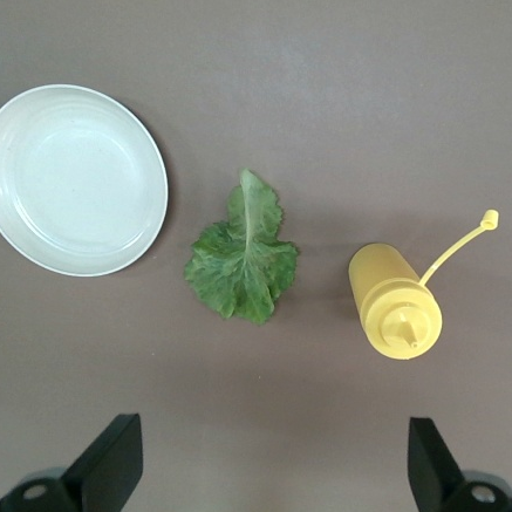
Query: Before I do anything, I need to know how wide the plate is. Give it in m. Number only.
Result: 0.20
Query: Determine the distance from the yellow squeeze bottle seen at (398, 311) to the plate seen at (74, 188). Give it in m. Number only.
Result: 0.37
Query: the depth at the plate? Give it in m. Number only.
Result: 0.49
